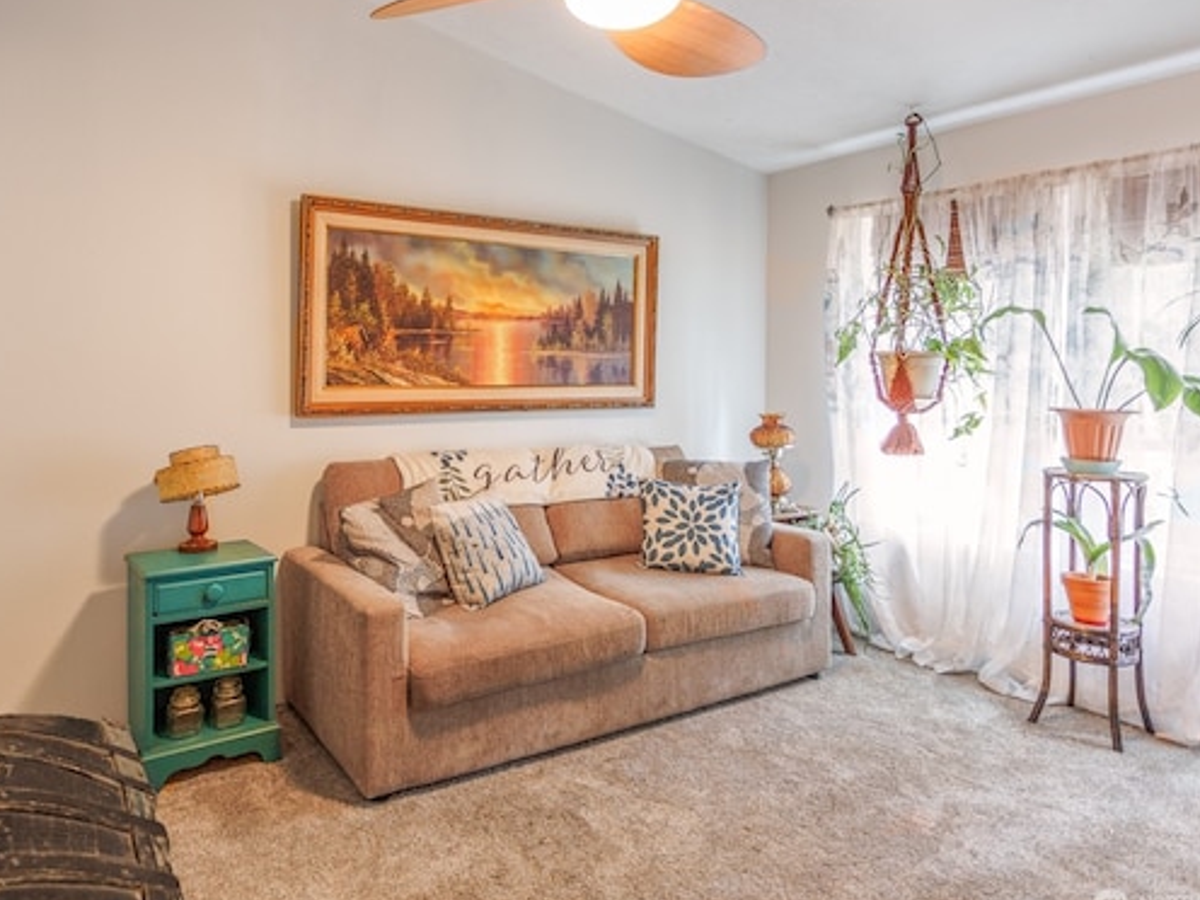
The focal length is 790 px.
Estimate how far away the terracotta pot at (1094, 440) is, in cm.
289.6
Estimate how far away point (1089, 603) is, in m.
2.900
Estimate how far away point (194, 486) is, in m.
2.650
